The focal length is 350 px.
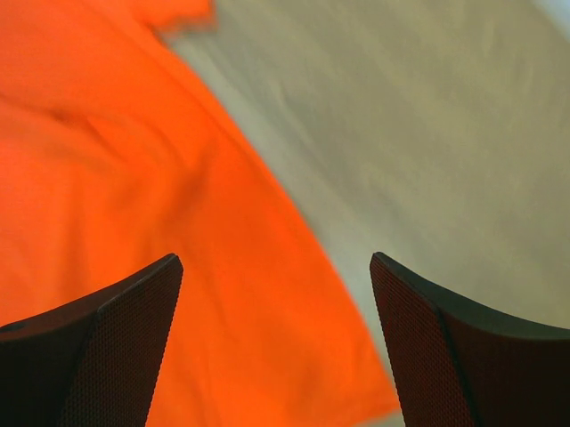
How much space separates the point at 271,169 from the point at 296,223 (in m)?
0.05

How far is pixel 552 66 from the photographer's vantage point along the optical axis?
0.30 m

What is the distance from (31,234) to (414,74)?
353 millimetres

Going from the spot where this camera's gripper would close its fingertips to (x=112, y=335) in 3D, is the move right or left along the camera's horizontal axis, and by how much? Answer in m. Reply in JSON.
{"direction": "left", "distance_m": 0.041}

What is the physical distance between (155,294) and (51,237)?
232 millimetres

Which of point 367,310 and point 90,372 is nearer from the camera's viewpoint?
point 90,372

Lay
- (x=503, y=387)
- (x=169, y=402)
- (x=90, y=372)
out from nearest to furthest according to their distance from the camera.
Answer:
(x=503, y=387) < (x=90, y=372) < (x=169, y=402)

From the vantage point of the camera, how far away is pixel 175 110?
0.29 meters

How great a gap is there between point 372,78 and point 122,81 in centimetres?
21.2

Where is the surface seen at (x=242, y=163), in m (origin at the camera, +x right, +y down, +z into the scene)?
(-0.037, -0.044, 0.294)

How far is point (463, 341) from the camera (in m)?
0.07

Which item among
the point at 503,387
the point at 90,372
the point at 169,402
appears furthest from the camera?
the point at 169,402

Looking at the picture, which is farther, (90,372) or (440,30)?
(440,30)

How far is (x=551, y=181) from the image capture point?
11.70 inches

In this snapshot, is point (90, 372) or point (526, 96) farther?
point (526, 96)

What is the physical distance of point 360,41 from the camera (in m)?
0.30

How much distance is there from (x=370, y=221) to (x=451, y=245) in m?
0.07

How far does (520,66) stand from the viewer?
0.30 meters

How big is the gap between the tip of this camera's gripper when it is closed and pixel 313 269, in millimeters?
150

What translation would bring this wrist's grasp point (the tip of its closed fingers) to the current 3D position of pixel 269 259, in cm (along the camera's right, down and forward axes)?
(-0.9, 1.7, 14.5)

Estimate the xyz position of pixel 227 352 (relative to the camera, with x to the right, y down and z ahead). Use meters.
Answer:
(-0.049, 0.114, 0.293)

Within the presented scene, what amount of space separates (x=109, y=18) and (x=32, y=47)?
0.231 feet

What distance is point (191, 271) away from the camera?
293 mm

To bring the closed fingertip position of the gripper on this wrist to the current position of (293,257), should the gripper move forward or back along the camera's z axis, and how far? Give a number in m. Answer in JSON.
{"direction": "forward", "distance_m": 0.145}

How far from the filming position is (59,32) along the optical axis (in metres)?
0.30

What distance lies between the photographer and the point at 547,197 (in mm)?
297

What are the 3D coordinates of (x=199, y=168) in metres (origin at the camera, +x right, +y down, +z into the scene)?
(-0.073, -0.040, 0.293)
